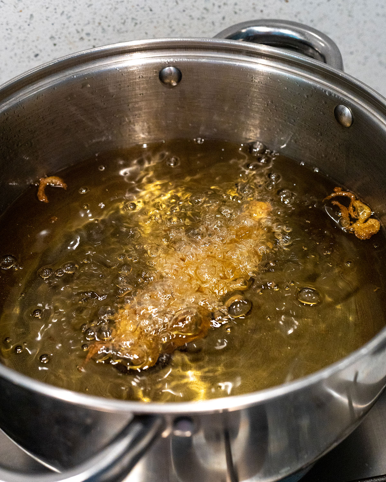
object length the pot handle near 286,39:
84 millimetres.
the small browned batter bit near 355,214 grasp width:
23 millimetres.
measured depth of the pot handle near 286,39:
518 millimetres.
